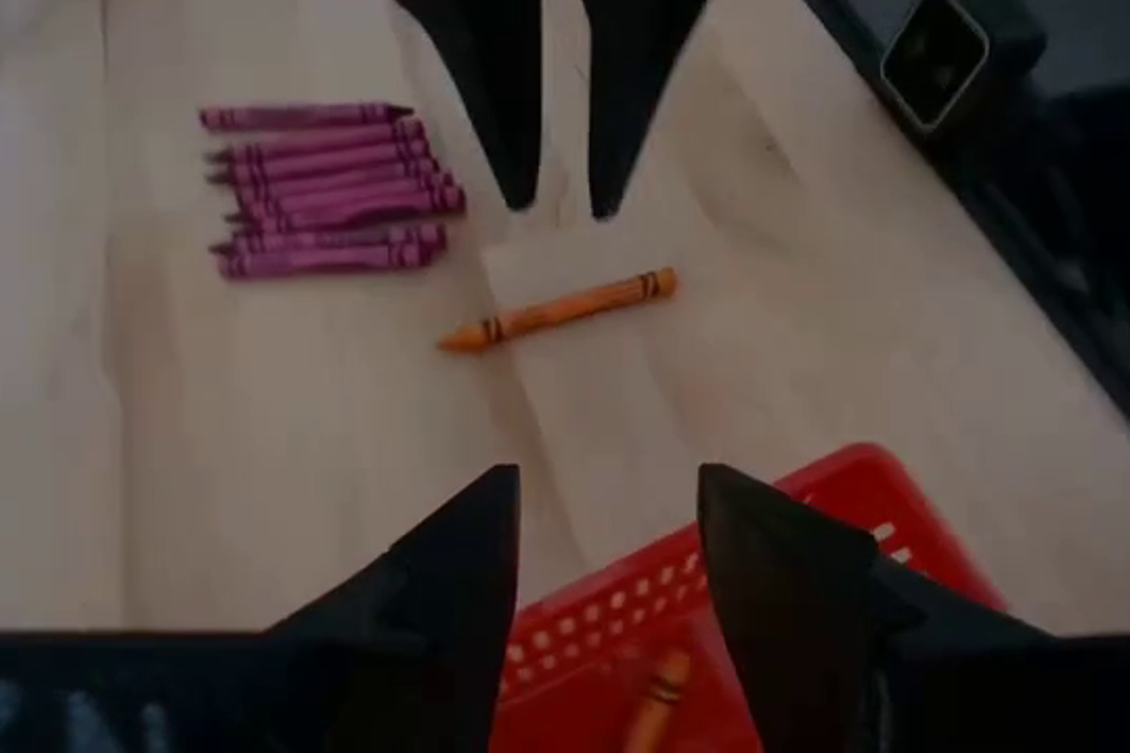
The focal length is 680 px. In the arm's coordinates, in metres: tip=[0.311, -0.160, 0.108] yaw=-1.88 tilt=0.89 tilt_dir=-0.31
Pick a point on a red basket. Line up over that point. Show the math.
Red basket: pixel (590, 638)
Where the gripper would land: (603, 596)
Error right in the image ≈ -0.002 m
Error up in the image ≈ -0.004 m
Image right, in the arm's axes = (cos(yaw), sin(yaw)) = (cos(-1.88), sin(-1.88)) = (-0.304, -0.953)
Image up, in the arm's axes = (-sin(yaw), cos(yaw)) = (0.953, -0.304)
Move = error right * image right + error up * image up = -0.002 * (-0.304, -0.953) + (-0.004) * (0.953, -0.304) = (-0.003, 0.003) m
Target = tip + move = (0.311, -0.160) + (-0.003, 0.003) = (0.308, -0.157) m
Length of the move = sqrt((-0.003)^2 + 0.003^2) = 0.004 m
Lined up to begin with (within 0.02 m)? 0.004 < 0.02, so yes
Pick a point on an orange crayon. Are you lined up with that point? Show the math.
Orange crayon: pixel (665, 701)
Where the gripper would land: (603, 596)
Error right in the image ≈ 0.020 m
Error up in the image ≈ -0.019 m
Image right, in the arm's axes = (cos(yaw), sin(yaw)) = (cos(-1.88), sin(-1.88)) = (-0.304, -0.953)
Image up, in the arm's axes = (-sin(yaw), cos(yaw)) = (0.953, -0.304)
Move = error right * image right + error up * image up = 0.020 * (-0.304, -0.953) + (-0.019) * (0.953, -0.304) = (-0.024, -0.013) m
Target = tip + move = (0.311, -0.160) + (-0.024, -0.013) = (0.287, -0.173) m
Length of the move = sqrt((-0.024)^2 + (-0.013)^2) = 0.027 m
Lined up (within 0.02 m)? 0.027 >= 0.02, so no
